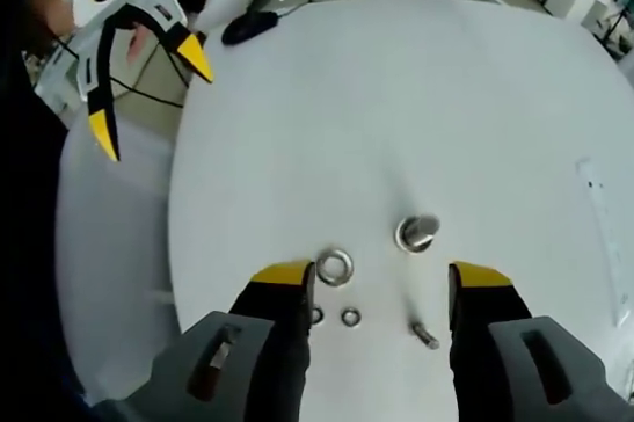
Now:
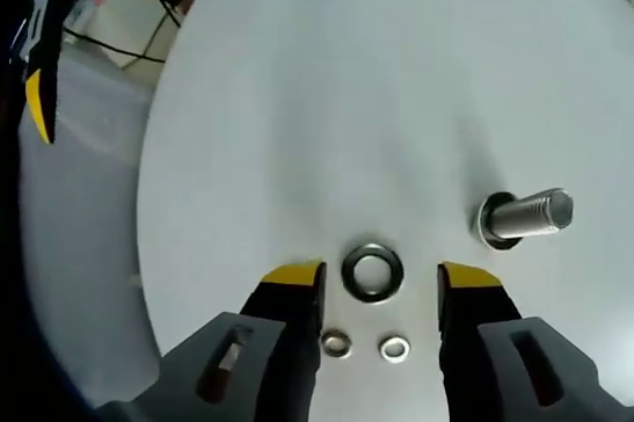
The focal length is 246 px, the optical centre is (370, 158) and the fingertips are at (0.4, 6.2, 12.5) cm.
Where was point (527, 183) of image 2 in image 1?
[446, 205]
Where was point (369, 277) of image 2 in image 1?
[332, 269]
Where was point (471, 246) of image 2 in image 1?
[394, 250]
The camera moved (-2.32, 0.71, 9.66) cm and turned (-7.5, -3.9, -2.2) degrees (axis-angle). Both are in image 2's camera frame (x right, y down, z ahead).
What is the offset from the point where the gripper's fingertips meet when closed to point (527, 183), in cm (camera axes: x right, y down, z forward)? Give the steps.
In image 1: (446, 205)
Lens distortion: too large to triangulate
Depth by eye ≈ 14.8 cm
Right of the camera ≈ 11.1 cm
Down from the camera ≈ 1.8 cm
Offset = (right, down, depth) − fingertips = (11.1, 1.8, 14.8) − (0.4, 6.2, 12.5) = (10.7, -4.4, 2.3) cm
Is that point where the fingertips would close? no
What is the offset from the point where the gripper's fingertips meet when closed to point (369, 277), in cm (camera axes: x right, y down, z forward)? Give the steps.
In image 1: (332, 269)
Lens distortion: too large to triangulate
Depth by eye ≈ 13.1 cm
Right of the camera ≈ -0.1 cm
Down from the camera ≈ 6.9 cm
Offset = (right, down, depth) − fingertips = (-0.1, 6.9, 13.1) − (0.4, 6.2, 12.5) = (-0.5, 0.7, 0.6) cm
Is that point where the fingertips would close? maybe
